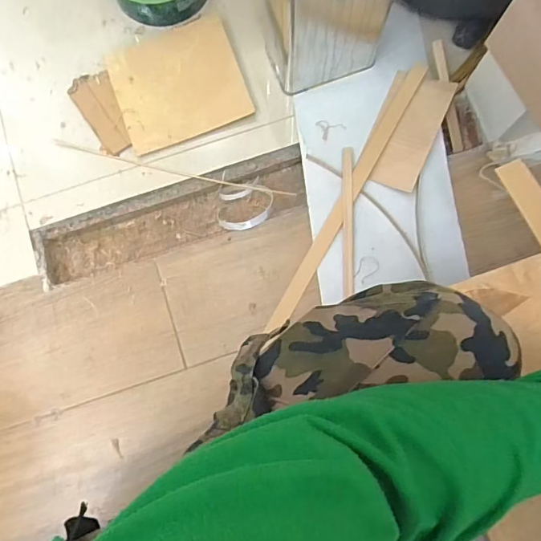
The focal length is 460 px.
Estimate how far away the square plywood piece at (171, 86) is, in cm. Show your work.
Endpoints: (118, 107), (238, 63)
Actual span: about 20.2 cm
Apparent span = sqrt((238 - 118)^2 + (107 - 63)^2) = 128 px
Depth = focal length * actual span / apparent span = 460 * 20.2 / 128 = 72.6 cm
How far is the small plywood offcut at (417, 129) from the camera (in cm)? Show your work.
Endpoints: (437, 80), (388, 187)
Actual span: about 17.9 cm
Apparent span = sqrt((437 - 388)^2 + (187 - 80)^2) = 118 px
Depth = focal length * actual span / apparent span = 460 * 17.9 / 118 = 69.8 cm
